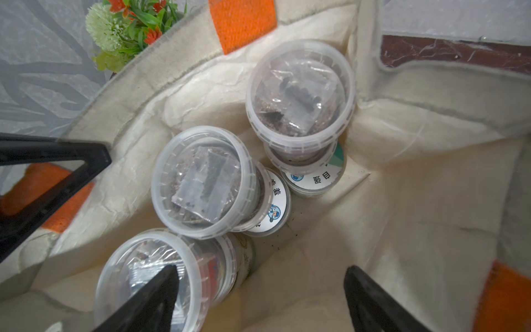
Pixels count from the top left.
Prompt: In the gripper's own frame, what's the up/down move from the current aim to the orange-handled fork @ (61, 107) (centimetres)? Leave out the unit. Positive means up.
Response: Not visible.

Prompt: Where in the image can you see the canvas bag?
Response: (143, 115)

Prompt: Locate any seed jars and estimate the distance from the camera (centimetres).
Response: (203, 181), 12.4 centimeters

